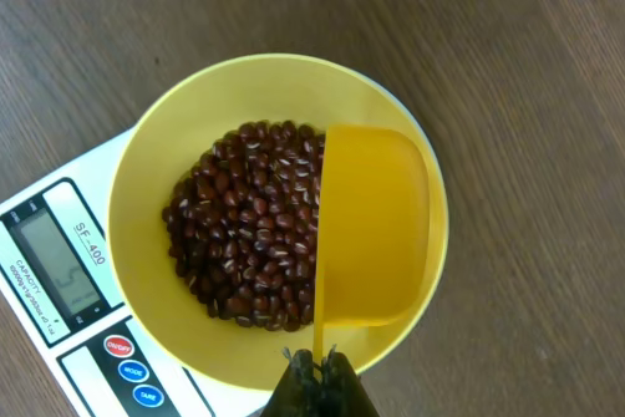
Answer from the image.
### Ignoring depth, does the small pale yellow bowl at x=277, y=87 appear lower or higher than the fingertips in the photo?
higher

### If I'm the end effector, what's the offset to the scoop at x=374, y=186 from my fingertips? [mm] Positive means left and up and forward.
(-13, 37, 27)

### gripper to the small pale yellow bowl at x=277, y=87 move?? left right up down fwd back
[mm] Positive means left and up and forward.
(19, 54, 92)

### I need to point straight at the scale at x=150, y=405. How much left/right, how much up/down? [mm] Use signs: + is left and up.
(88, -95)

